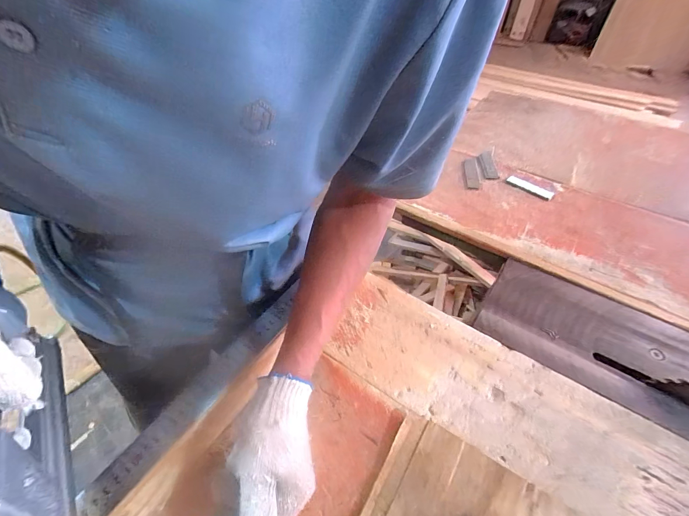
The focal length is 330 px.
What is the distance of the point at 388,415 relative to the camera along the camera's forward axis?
37.0cm

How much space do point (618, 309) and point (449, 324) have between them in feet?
0.793

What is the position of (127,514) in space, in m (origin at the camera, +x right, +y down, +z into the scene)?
(-0.195, 0.230, 0.297)

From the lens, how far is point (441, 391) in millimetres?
393

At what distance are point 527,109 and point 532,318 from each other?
68.6 cm

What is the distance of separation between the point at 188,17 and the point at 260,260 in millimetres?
267

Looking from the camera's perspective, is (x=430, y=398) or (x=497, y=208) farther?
(x=497, y=208)

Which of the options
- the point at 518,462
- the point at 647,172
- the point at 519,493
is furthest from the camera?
the point at 647,172

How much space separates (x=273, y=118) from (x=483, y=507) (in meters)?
0.366

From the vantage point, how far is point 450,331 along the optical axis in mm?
458

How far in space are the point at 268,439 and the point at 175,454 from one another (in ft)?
0.375

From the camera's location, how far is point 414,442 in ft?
1.117

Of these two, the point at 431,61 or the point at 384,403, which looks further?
the point at 384,403

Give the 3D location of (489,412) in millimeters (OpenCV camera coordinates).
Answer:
(167, 178, 380)

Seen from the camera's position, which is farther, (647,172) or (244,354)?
(647,172)

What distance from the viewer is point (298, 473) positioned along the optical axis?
0.277 metres

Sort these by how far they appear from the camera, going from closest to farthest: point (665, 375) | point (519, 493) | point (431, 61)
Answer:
point (431, 61)
point (519, 493)
point (665, 375)

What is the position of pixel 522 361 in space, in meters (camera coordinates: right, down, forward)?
(0.228, 0.133, 0.424)

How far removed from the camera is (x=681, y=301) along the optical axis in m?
0.473

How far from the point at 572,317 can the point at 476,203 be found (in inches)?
10.24

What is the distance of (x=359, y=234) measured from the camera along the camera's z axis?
361 millimetres

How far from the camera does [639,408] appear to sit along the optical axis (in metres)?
0.377

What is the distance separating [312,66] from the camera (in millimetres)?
180
